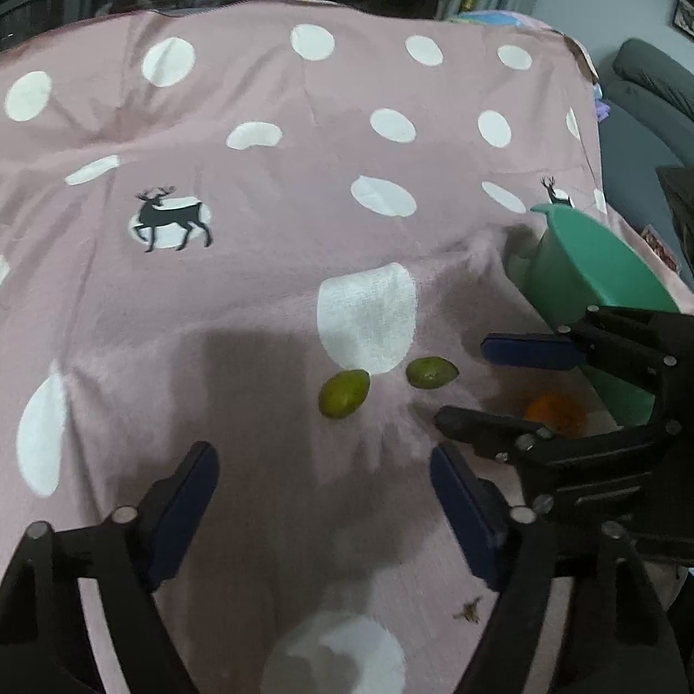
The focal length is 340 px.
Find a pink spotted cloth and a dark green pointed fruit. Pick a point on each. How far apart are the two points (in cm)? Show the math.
Pink spotted cloth: pixel (363, 164), depth ≈ 33.1 cm
Dark green pointed fruit: pixel (342, 395), depth ≈ 16.5 cm
Difference across the image ≈ 23.7 cm
Depth difference = 33.1 - 16.5 = 16.6 cm
Total distance = √(difference across the image² + depth difference²) = √(23.7² + 16.6²) = 28.9 cm
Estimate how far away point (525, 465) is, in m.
0.103
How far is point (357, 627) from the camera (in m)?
0.114
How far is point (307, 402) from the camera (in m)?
0.169
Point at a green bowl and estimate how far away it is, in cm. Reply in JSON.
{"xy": [598, 261], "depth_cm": 26.3}
